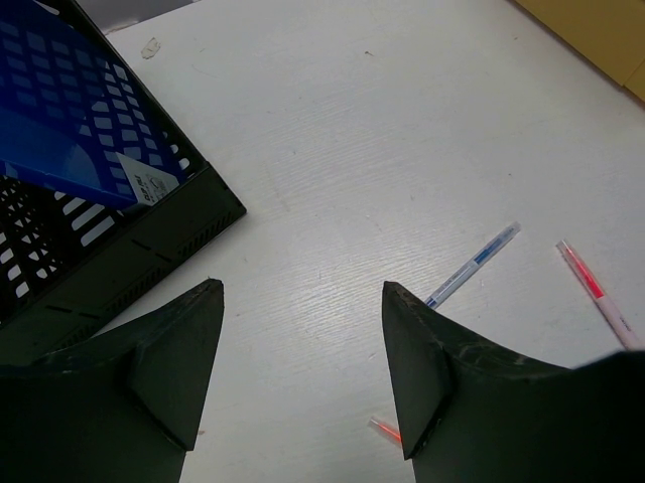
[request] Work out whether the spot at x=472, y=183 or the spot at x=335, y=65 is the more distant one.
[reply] the spot at x=335, y=65
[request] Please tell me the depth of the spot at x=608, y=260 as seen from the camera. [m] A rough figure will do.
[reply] 0.32 m
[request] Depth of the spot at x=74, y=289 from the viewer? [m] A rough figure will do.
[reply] 0.31 m
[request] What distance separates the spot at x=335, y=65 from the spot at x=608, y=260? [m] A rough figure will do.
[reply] 0.32 m
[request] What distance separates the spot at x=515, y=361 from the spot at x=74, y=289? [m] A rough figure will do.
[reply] 0.32 m
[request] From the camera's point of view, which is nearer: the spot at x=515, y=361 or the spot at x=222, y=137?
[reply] the spot at x=515, y=361
